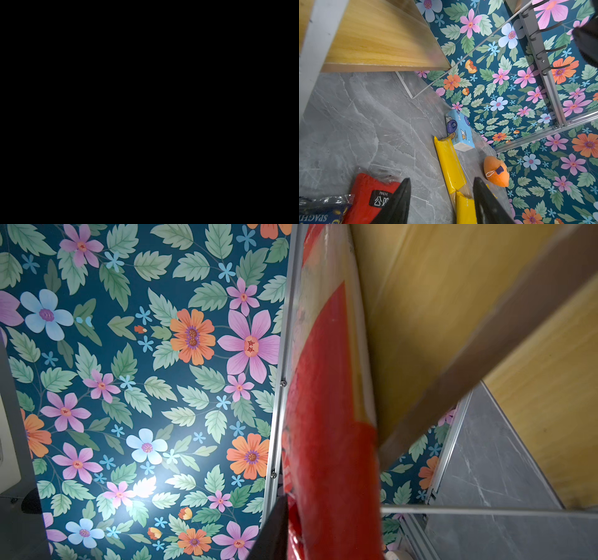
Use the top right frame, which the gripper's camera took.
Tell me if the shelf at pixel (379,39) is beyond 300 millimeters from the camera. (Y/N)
N.
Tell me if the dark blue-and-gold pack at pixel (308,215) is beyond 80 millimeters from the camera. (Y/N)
Y.
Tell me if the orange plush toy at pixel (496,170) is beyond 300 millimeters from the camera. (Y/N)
Y.
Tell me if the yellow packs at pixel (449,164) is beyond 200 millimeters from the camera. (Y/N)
Y.
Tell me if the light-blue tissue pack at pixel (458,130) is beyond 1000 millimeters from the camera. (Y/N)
N.
